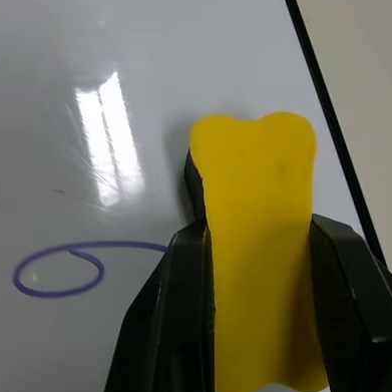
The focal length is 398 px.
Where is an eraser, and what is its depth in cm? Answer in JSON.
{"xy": [256, 219], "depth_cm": 9.2}
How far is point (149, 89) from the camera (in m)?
0.127
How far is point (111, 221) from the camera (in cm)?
11.8
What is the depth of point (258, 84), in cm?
13.2
